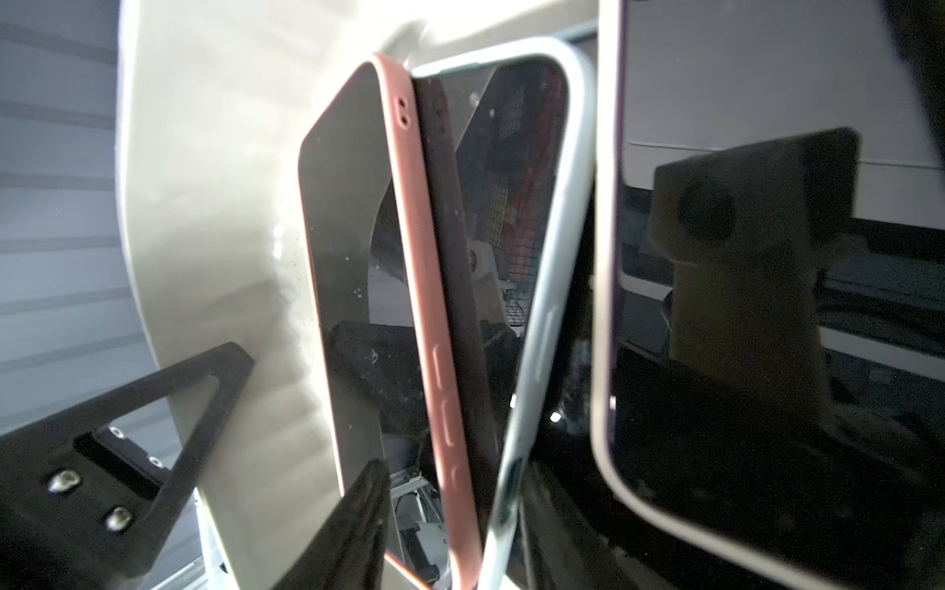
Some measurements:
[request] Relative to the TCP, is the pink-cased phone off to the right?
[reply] no
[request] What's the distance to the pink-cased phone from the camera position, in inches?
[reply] roughly 3.3 inches
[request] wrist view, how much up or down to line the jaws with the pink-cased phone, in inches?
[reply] 2.2 inches up
